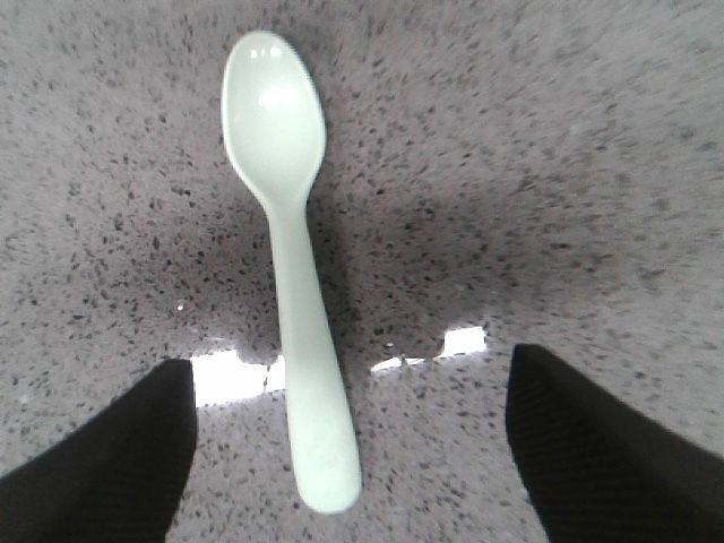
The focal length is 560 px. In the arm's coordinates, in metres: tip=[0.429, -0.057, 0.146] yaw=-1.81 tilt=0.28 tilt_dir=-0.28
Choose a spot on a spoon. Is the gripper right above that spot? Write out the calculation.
Spoon: pixel (296, 283)
Going straight down, the gripper lands at: (340, 309)
Error right in the picture ≈ -0.015 m
Error up in the picture ≈ 0.011 m
Picture right, in the arm's axes = (cos(yaw), sin(yaw)) = (cos(-1.81), sin(-1.81)) = (-0.237, -0.972)
Picture up, in the arm's axes = (-sin(yaw), cos(yaw)) = (0.972, -0.237)
Move = error right × picture right + error up × picture up = -0.015 × (-0.237, -0.972) + 0.011 × (0.972, -0.237) = (0.014, 0.012) m
Target = tip + move = (0.429, -0.057) + (0.014, 0.012) = (0.443, -0.045) m
Distance to move = √(0.014² + 0.012²) = 0.018 m
Lined up (within 0.02 m)? 0.018 < 0.02, so yes
